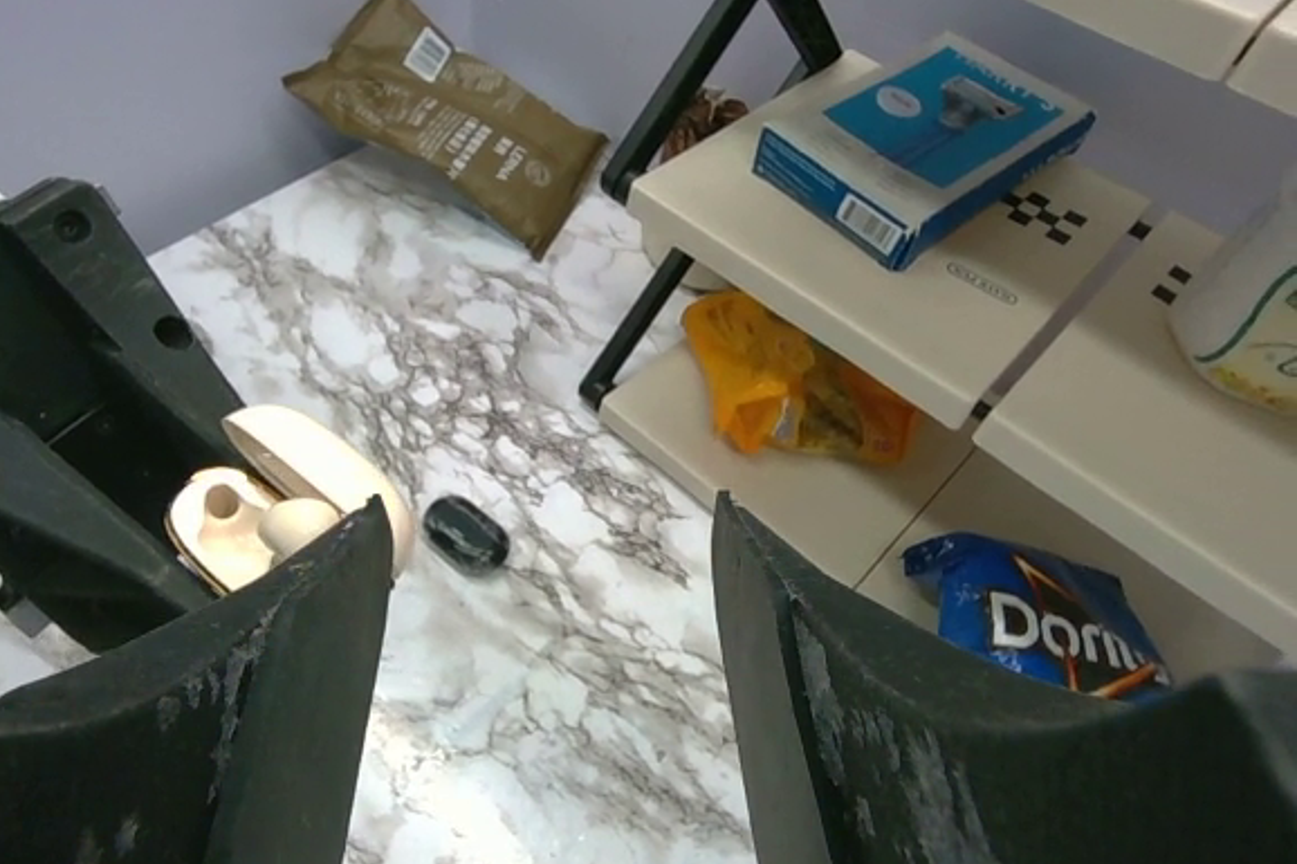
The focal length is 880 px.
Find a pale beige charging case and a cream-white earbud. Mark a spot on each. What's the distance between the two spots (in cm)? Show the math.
Pale beige charging case: at (232, 521), depth: about 19.6 cm
Cream-white earbud: at (297, 521), depth: about 17.7 cm
Gap across the image: about 2.1 cm
Depth gap = 19.6 - 17.7 = 1.9 cm
Distance = sqrt(gap across the image^2 + depth gap^2) = sqrt(2.1^2 + 1.9^2) = 2.8 cm
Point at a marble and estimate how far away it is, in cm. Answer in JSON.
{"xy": [550, 795], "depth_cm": 52.6}
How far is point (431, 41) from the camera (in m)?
0.871
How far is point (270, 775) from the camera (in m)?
0.091
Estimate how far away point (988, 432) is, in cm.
43.3
